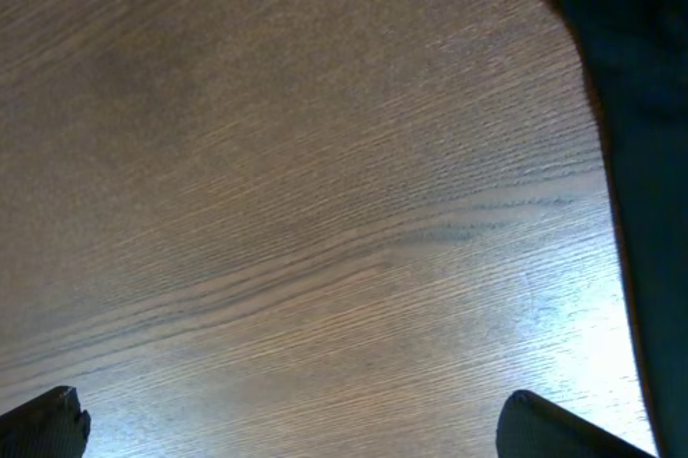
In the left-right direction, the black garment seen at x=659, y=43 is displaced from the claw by 0.162 meters right.
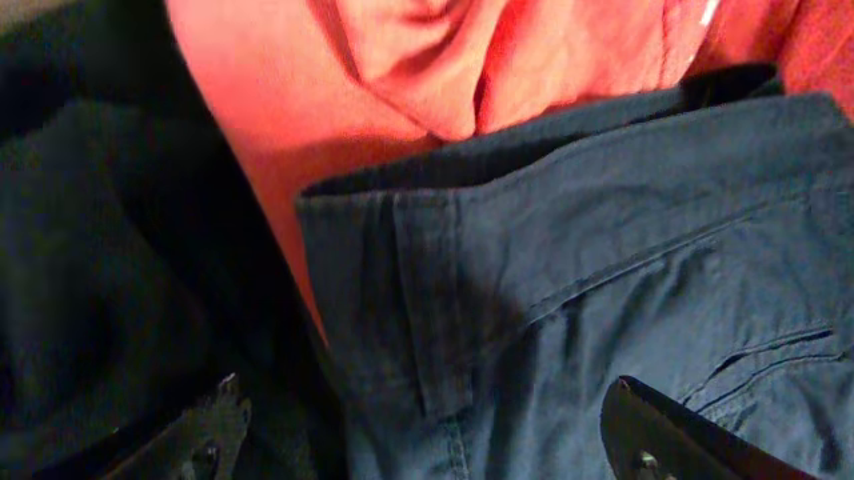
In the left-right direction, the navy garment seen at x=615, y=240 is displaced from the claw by 0.054 meters right.
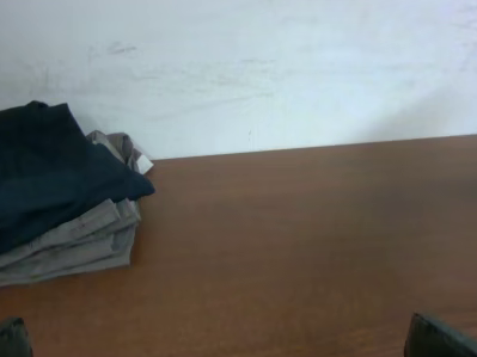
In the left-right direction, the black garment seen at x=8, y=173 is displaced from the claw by 0.252 meters left.
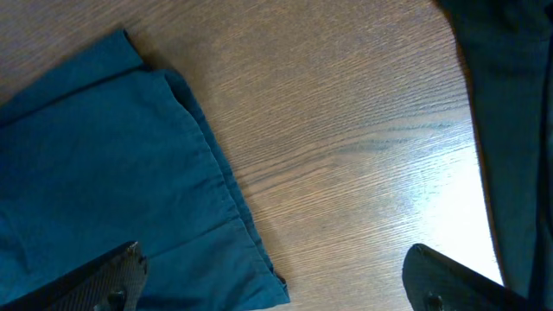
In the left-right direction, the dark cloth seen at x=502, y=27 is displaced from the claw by 0.161 meters right.
